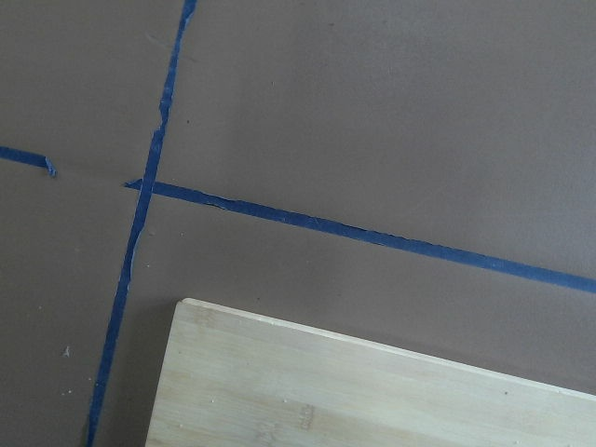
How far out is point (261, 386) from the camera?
32.7 centimetres

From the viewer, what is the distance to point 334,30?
0.344 m

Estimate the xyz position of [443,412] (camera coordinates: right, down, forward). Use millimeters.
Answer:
(107, 141, 318)

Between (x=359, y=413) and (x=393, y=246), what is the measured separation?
128 mm

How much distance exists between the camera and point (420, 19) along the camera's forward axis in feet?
1.114

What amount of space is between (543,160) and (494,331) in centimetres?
13.6

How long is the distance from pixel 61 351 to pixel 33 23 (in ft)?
0.908

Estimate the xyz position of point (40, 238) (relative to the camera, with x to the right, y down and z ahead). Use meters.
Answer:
(-0.216, 0.014, 0.359)

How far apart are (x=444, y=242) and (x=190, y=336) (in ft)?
0.688

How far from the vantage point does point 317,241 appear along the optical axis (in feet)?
1.122

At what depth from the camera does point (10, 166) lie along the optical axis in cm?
36.2

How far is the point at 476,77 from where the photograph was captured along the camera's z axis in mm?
336

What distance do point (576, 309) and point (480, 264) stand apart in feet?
0.259

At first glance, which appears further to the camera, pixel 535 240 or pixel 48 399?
pixel 48 399

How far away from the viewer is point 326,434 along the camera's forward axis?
0.323 metres

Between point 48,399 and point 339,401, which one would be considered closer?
point 339,401

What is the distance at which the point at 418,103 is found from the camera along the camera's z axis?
1.110 ft

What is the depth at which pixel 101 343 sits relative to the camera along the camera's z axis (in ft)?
1.158

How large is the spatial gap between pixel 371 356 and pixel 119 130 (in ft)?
0.885

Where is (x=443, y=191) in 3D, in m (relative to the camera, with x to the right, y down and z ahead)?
(0.113, -0.024, 0.336)
